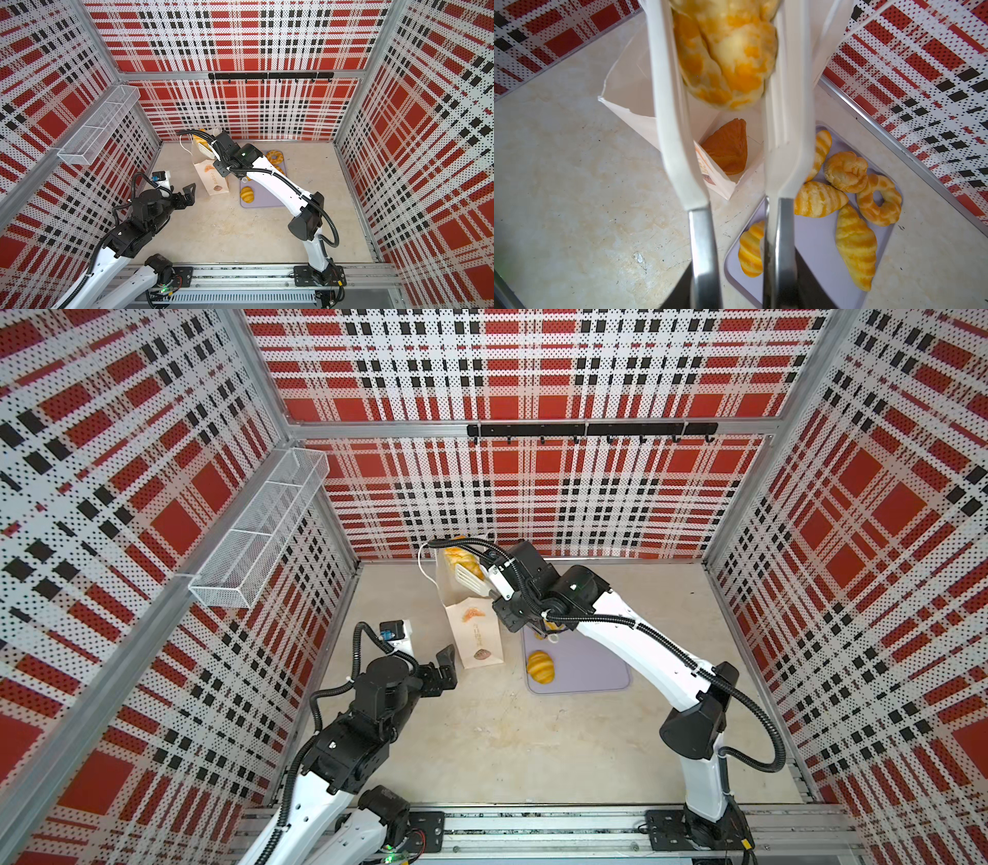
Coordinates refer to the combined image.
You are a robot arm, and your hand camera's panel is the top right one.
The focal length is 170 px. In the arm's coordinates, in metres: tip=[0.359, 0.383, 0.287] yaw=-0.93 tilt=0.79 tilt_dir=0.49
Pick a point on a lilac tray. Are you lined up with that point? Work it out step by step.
Lilac tray: at (814, 241)
Spot straight below the gripper: (722, 221)
Offset right in the image ≈ 0.193 m
Offset up in the image ≈ -0.038 m
Image right, in the arm's axes = (cos(yaw), sin(yaw)) = (cos(-0.93), sin(-0.93)) = (0.598, -0.802)
Image up, in the arm's axes = (-sin(yaw), cos(yaw)) = (0.802, 0.598)
Move = offset right × image right + offset up × image up = 0.193 × (0.598, -0.802) + (-0.038) × (0.802, 0.598) = (0.085, -0.178) m
Target = tip + move = (0.359, 0.383) + (0.085, -0.178) = (0.444, 0.205) m
Length of the move = √(0.085² + (-0.178)²) = 0.197 m
Lined up (within 0.02 m)? 0.197 ≥ 0.02, so no
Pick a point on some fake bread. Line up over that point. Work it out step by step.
Fake bread: at (856, 246)
Spot straight below the gripper: (722, 221)
Offset right in the image ≈ 0.251 m
Offset up in the image ≈ -0.041 m
Image right, in the arm's axes = (cos(yaw), sin(yaw)) = (cos(-0.93), sin(-0.93)) = (0.598, -0.802)
Image up, in the arm's axes = (-sin(yaw), cos(yaw)) = (0.802, 0.598)
Move = offset right × image right + offset up × image up = 0.251 × (0.598, -0.802) + (-0.041) × (0.802, 0.598) = (0.117, -0.226) m
Target = tip + move = (0.359, 0.383) + (0.117, -0.226) = (0.476, 0.157) m
Length of the move = √(0.117² + (-0.226)²) = 0.254 m
Already lined up (within 0.02 m)? 0.254 ≥ 0.02, so no
